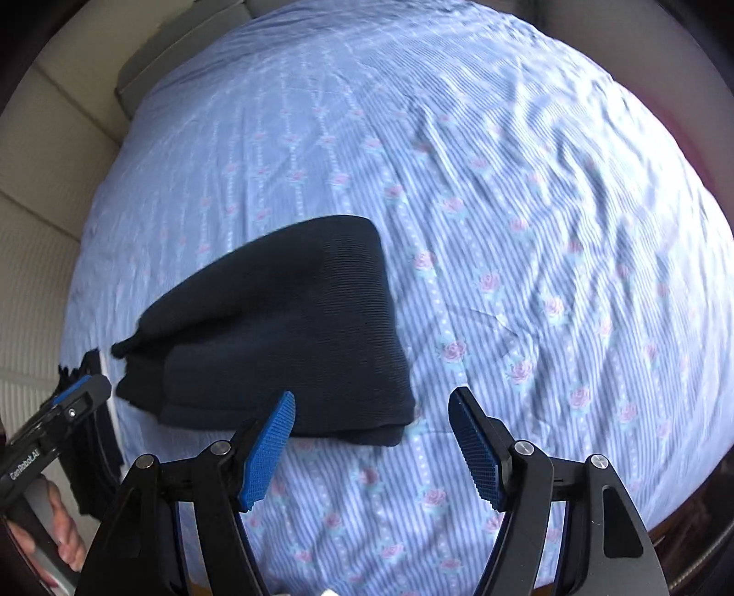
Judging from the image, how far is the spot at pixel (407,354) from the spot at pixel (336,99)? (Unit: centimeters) approximately 37.5 cm
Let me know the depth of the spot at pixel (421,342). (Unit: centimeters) approximately 21.3 cm
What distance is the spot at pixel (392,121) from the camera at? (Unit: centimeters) approximately 28.4 cm
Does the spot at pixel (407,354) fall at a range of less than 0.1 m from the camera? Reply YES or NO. NO
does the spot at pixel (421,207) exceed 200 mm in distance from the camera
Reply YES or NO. YES
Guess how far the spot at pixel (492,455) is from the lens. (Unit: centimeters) approximately 7.0 cm
